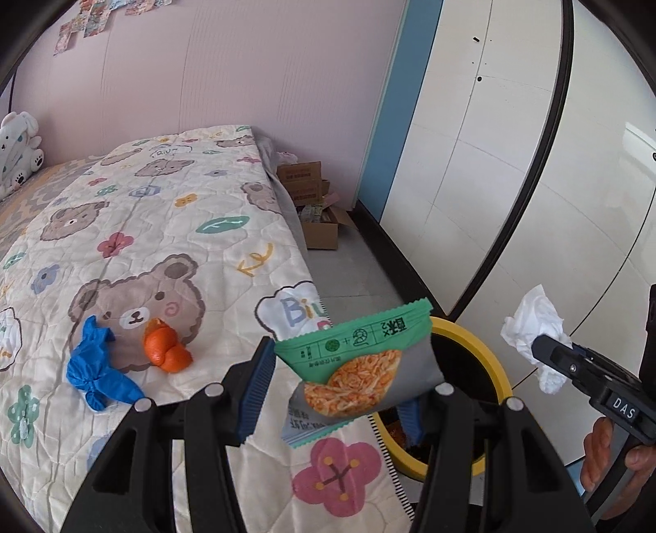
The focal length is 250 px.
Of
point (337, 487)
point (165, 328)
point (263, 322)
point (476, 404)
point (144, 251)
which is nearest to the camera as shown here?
point (476, 404)

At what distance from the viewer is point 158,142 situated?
0.986 meters

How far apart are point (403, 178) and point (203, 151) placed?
981 millimetres

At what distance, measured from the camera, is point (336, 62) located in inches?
42.30

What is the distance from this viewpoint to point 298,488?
16.3 cm

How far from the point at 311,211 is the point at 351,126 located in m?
0.620

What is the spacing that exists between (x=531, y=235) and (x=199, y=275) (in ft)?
2.795

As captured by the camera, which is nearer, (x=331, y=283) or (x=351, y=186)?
(x=331, y=283)

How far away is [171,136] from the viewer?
1.055 metres

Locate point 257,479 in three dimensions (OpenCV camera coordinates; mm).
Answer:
(-61, 173, 159)

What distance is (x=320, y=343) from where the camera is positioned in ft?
0.291

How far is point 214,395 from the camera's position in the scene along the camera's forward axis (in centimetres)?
6.9

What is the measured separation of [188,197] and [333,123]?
118.2 centimetres

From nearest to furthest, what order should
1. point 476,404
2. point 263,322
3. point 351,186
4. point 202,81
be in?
point 476,404
point 263,322
point 202,81
point 351,186

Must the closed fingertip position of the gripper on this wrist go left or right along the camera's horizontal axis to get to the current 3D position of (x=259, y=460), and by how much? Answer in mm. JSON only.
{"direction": "left", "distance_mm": 60}

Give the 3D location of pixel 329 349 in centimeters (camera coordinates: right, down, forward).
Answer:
(0.0, 2.5, 8.7)

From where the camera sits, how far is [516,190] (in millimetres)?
603

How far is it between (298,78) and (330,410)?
159.2 centimetres

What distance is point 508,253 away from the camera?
66.5 cm

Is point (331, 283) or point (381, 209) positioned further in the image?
point (381, 209)

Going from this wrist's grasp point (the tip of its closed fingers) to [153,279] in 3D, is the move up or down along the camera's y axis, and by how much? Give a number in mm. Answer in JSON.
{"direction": "up", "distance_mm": 33}

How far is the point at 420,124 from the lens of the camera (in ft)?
3.298

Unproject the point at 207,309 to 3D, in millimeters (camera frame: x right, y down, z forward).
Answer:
(-154, 39, 295)

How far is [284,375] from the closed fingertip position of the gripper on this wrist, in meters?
0.149

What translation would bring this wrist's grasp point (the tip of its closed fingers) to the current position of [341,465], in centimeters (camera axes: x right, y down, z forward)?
(1.3, 14.0, 5.8)

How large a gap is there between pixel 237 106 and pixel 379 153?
910 mm

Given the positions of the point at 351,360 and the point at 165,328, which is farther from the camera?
the point at 165,328
